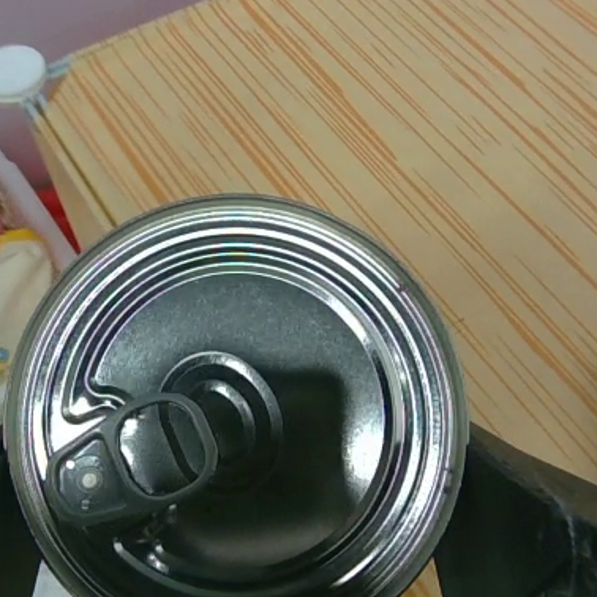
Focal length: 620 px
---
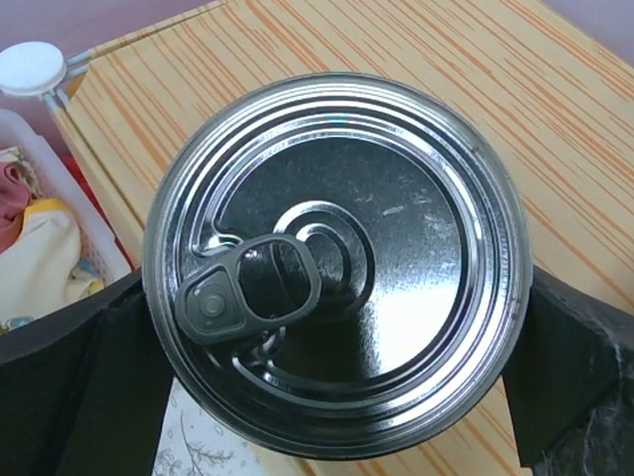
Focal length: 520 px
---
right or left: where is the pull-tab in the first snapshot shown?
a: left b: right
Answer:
a: left
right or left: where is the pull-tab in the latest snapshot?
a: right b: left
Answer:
b: left
